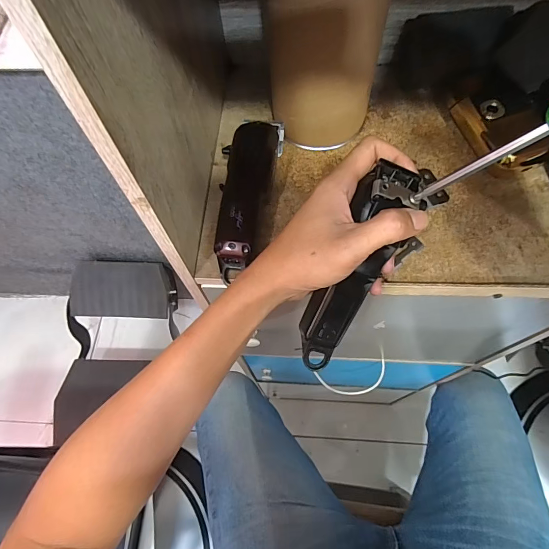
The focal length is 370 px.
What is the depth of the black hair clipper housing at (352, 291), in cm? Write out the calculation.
Endpoints: (400, 166), (313, 371)
True size ≈ 17.8 cm
Apparent size = sqrt((400 - 313)^2 + (371 - 166)^2) = 223 px
Depth = focal length * true size / apparent size = 370 * 17.8 / 223 = 29.5 cm
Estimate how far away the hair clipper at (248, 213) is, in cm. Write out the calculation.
Endpoints: (249, 121), (228, 284)
True size ≈ 15.7 cm
Apparent size = sqrt((249 - 228)^2 + (284 - 121)^2) = 164 px
Depth = focal length * true size / apparent size = 370 * 15.7 / 164 = 35.4 cm
